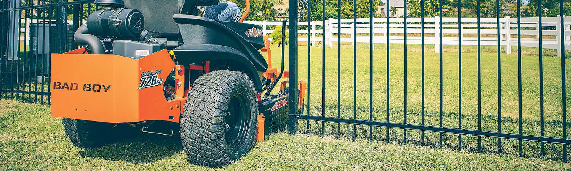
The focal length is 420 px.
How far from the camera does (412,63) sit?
40.9 ft

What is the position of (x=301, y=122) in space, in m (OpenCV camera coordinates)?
(0.21, 0.48, 5.49)

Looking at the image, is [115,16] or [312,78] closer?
[115,16]

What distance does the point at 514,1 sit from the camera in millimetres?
4281

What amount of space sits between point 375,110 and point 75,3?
14.6 feet

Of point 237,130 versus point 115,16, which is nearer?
point 115,16

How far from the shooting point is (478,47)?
4023 mm

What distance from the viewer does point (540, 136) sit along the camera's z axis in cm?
394

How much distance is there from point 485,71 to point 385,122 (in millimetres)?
7864

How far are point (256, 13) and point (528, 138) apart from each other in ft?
92.2

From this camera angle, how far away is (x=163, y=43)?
3.50 meters

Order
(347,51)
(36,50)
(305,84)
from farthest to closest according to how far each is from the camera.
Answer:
1. (347,51)
2. (36,50)
3. (305,84)

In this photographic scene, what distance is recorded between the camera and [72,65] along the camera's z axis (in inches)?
129

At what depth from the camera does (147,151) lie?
4148mm

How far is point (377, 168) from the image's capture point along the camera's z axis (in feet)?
12.4

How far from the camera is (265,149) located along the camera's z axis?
429 centimetres

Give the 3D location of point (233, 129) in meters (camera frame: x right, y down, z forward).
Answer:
(-0.51, 0.43, 4.16)

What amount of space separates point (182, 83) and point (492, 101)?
19.0ft

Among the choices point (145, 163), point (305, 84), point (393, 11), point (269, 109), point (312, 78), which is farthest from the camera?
point (393, 11)

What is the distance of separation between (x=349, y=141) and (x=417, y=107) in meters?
2.60

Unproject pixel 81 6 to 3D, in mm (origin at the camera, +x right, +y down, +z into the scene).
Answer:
(-2997, -1167, 6234)

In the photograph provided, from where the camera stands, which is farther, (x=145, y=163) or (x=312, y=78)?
(x=312, y=78)

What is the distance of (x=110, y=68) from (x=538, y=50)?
16423 mm
